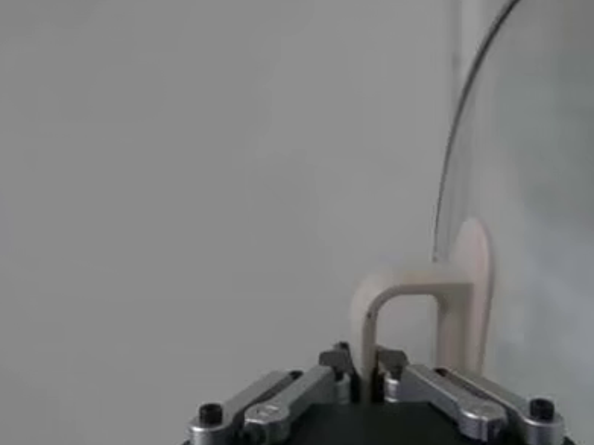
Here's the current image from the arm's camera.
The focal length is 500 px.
The range from the camera to point (101, 113) is 52.7 cm.
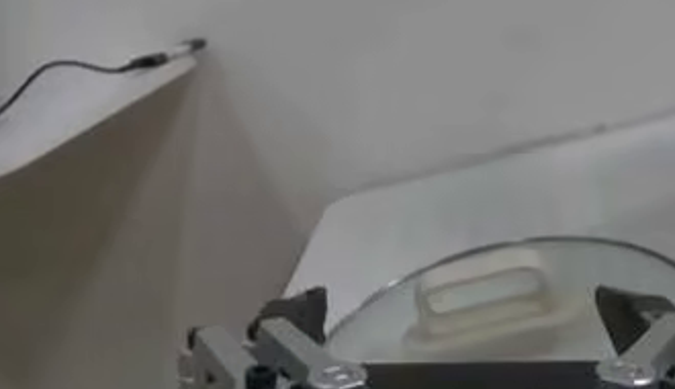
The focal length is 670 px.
The range from the camera to the lid located at (504, 295) is 42.9 cm.
